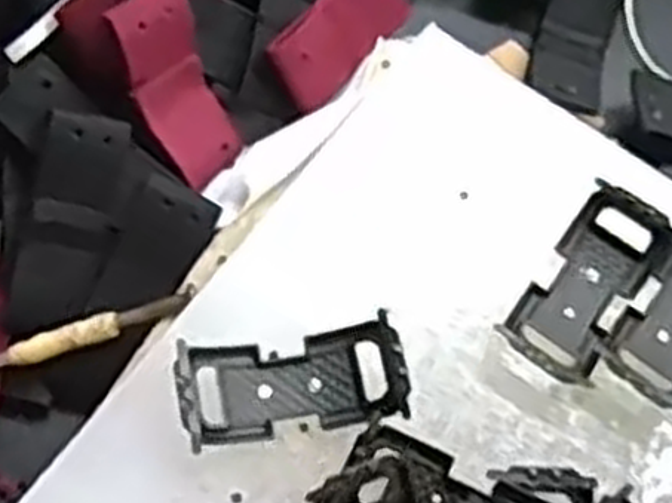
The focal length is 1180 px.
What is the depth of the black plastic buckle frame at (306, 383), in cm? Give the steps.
Edges: (177, 400), (406, 363)
Actual span ≈ 6.0 cm
Apparent span = √((406 - 177)² + (400 - 363)²) = 232 px
Depth = focal length × actual span / apparent span = 1180 × 6.0 / 232 = 30.5 cm
